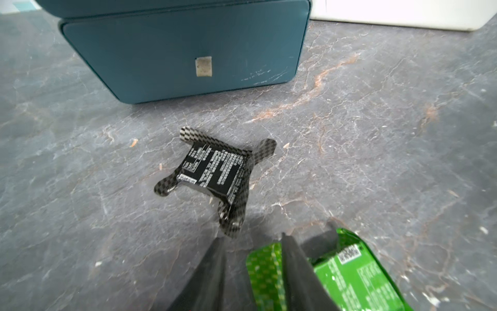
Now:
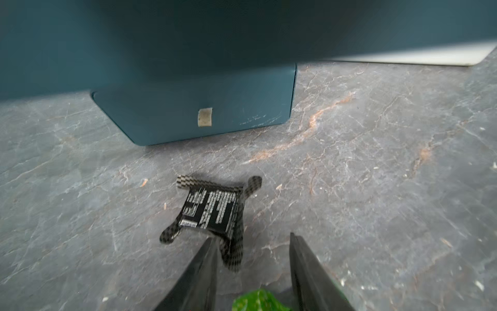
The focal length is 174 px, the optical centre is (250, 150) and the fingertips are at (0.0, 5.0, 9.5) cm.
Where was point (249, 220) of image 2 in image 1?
[256, 178]
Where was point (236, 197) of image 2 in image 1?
[243, 161]
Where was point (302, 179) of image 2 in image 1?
[310, 138]
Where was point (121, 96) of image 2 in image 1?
[101, 31]
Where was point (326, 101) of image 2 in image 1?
[331, 61]
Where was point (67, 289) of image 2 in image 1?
[51, 255]
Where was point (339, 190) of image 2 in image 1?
[348, 147]
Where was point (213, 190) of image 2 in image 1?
[219, 150]
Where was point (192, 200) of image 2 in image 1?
[195, 156]
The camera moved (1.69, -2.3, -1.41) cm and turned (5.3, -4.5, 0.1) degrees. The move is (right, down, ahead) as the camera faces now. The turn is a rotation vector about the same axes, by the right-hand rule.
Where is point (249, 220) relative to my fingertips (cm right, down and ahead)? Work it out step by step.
Match in image 1: (256, 178)
Lens distortion: small, but non-square pixels can throw off triangulation
Depth ≈ 15.2 cm
Right of the camera ≈ -0.1 cm
Down from the camera ≈ 5.7 cm
Offset = (right, down, depth) − fingertips = (-0.1, 5.7, 15.2) − (0.0, 5.0, 9.5) = (-0.1, 0.7, 5.7) cm
Would closing now pinch that exact spot? no
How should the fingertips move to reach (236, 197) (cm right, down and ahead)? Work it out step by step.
Match in image 1: (243, 161)
Lens distortion: small, but non-square pixels can throw off triangulation
Depth ≈ 15.3 cm
Right of the camera ≈ -1.2 cm
Down from the camera ≈ 3.9 cm
Offset = (right, down, depth) − fingertips = (-1.2, 3.9, 15.3) − (0.0, 5.0, 9.5) = (-1.2, -1.1, 5.8) cm
Would closing now pinch that exact spot? no
